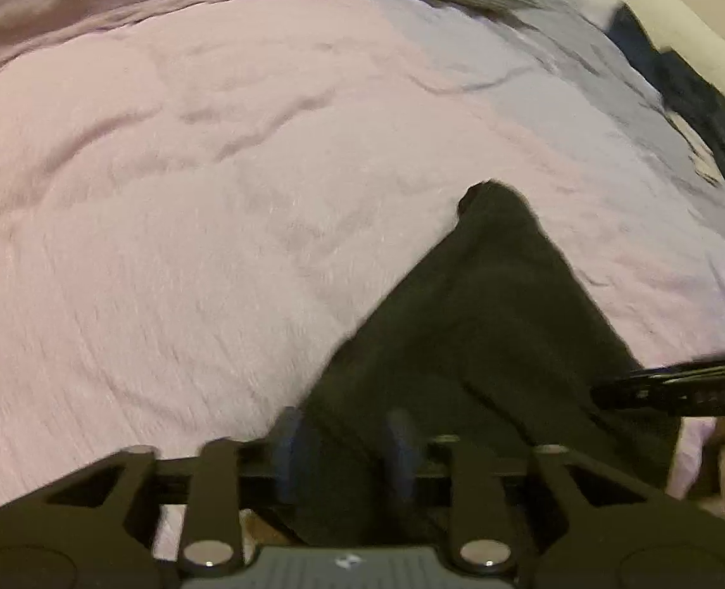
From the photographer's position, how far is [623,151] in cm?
56.5

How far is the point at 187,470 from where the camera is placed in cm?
8.7

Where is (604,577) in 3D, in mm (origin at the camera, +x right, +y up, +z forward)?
(33, -38, 50)

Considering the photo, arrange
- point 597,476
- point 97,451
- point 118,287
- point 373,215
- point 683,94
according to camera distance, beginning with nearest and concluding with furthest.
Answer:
point 597,476
point 97,451
point 118,287
point 373,215
point 683,94

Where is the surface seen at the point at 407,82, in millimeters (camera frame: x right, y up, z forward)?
(52, 240, 502)

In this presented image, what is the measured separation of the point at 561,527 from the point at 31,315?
0.950ft

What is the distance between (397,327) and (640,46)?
90.7 centimetres

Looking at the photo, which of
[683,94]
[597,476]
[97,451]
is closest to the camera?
[597,476]

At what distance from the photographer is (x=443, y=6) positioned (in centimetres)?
63.0

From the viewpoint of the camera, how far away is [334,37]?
1.646ft

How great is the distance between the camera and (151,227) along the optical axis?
0.30 m

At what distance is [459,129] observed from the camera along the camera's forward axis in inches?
18.80

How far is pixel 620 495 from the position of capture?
2.94 inches

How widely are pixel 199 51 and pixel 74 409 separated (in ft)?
1.23

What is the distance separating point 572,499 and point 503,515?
0.01 m

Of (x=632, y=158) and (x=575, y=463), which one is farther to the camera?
(x=632, y=158)

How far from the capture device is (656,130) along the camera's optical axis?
2.226 ft

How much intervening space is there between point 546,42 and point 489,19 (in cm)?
10.3

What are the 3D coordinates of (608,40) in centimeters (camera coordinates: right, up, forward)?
(47.5, 49.1, 73.3)

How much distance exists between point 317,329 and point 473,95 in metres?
0.39

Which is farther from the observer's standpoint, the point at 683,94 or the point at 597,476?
the point at 683,94

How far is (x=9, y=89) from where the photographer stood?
0.32 m
